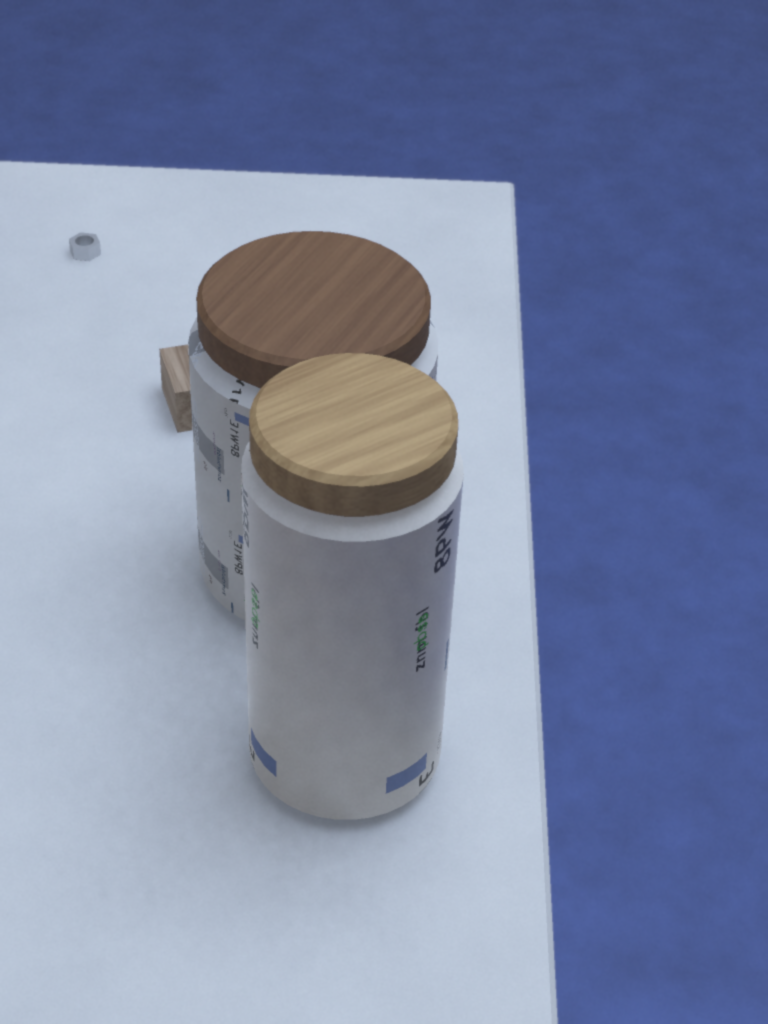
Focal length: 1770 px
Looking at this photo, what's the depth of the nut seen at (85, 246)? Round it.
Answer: Around 32 inches
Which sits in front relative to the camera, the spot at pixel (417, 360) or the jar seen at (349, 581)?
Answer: The jar seen at (349, 581)
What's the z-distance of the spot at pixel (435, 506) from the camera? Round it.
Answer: Around 20 inches
